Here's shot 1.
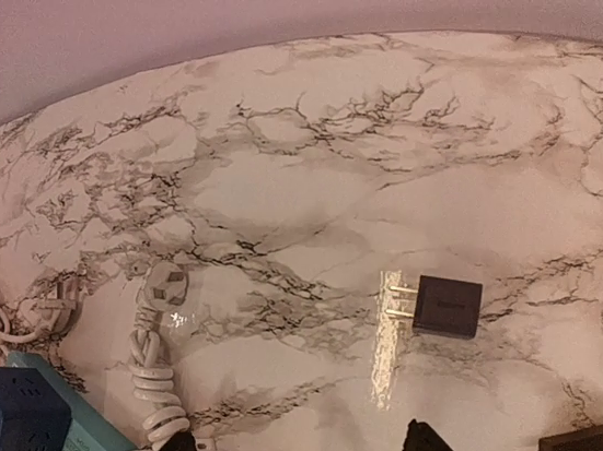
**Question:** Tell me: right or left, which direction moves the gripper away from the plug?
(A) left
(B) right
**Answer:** (A)

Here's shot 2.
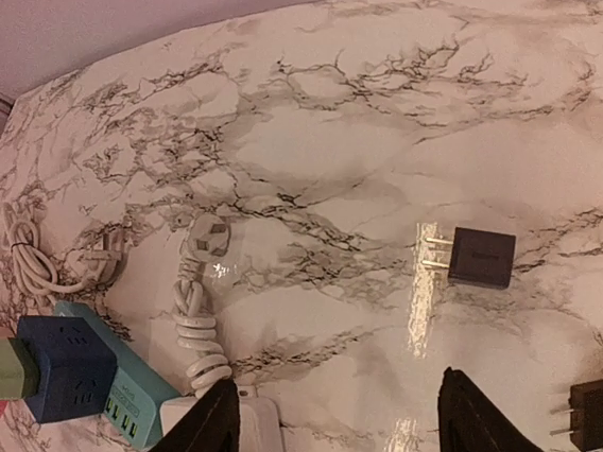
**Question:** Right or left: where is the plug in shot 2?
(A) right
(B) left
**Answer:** (A)

